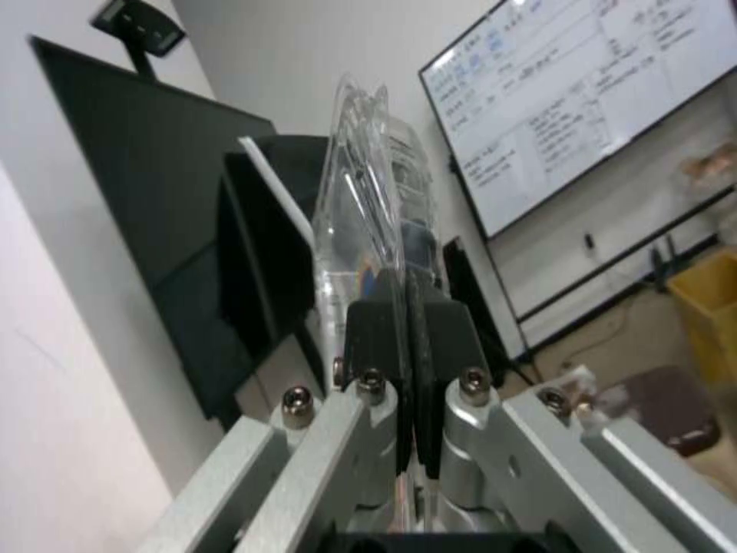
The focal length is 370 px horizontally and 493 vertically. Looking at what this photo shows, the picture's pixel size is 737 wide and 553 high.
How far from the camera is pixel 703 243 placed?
8.124ft

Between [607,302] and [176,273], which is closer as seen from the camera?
[176,273]

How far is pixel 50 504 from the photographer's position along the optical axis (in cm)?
81.4

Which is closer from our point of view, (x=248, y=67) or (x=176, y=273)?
(x=176, y=273)

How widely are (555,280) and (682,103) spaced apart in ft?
3.421

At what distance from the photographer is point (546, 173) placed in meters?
2.220

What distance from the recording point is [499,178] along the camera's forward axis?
88.54 inches

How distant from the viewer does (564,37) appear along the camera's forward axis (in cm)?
210.0

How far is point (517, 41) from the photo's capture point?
2.131 meters

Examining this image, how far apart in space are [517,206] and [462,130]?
480mm

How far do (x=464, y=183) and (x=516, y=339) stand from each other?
3.213 ft

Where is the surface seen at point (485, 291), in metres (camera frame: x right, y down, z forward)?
(0.813, 0.059, 2.661)

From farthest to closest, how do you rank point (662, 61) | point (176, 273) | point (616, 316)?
1. point (616, 316)
2. point (662, 61)
3. point (176, 273)

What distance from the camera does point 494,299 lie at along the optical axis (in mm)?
2660

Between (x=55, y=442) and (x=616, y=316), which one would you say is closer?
(x=55, y=442)

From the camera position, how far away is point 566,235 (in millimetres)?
2610

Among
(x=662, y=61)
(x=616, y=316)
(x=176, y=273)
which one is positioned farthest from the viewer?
(x=616, y=316)

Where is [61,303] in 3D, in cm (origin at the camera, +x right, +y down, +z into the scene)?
(-61.2, 3.4, 73.3)

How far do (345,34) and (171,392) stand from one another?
87.33 inches

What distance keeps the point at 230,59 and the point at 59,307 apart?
2292 millimetres

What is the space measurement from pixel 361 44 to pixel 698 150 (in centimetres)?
227.9

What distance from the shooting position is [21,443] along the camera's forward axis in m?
0.799

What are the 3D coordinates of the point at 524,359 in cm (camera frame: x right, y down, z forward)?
(109.1, 42.2, 265.8)
